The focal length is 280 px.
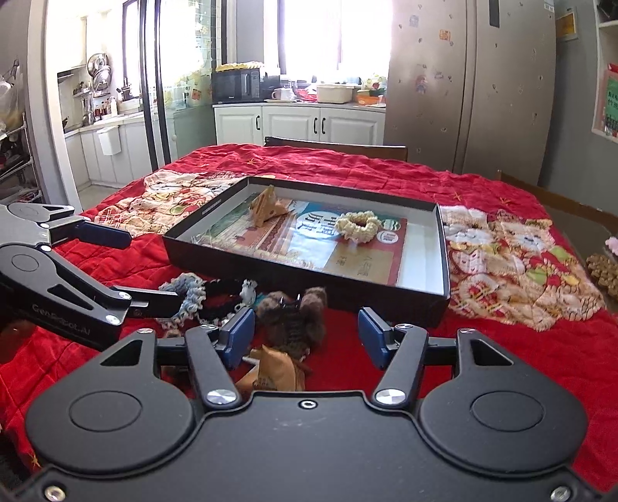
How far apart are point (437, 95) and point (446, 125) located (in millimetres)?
161

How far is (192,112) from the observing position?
1.989 metres

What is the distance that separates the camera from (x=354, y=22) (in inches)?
69.14

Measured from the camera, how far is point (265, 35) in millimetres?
1934

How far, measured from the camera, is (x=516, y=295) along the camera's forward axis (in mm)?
277

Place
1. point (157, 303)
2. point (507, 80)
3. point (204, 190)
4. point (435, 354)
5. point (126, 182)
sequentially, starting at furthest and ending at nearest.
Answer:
point (126, 182) > point (507, 80) > point (204, 190) > point (157, 303) > point (435, 354)

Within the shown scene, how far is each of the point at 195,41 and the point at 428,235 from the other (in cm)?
241.4

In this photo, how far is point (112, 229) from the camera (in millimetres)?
217

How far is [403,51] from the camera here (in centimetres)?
112.9

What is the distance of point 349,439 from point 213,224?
393mm

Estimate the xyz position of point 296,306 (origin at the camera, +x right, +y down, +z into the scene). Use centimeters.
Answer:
(-0.8, 5.1, 22.7)

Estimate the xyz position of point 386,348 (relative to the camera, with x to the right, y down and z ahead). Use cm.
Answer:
(2.7, 3.6, 9.1)

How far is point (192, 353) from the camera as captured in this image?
2.87 inches

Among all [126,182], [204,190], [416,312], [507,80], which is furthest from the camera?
[126,182]

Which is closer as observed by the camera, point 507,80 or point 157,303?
point 157,303

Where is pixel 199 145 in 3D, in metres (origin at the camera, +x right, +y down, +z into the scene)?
(-0.880, -0.801, 2.149)

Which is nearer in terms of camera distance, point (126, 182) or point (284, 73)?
point (284, 73)

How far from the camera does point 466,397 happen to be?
0.050 m

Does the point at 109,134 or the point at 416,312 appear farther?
the point at 109,134

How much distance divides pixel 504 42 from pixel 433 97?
20.84 inches

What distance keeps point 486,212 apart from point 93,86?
14.047 ft

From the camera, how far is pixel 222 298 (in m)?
0.286

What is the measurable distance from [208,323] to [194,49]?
242.3cm
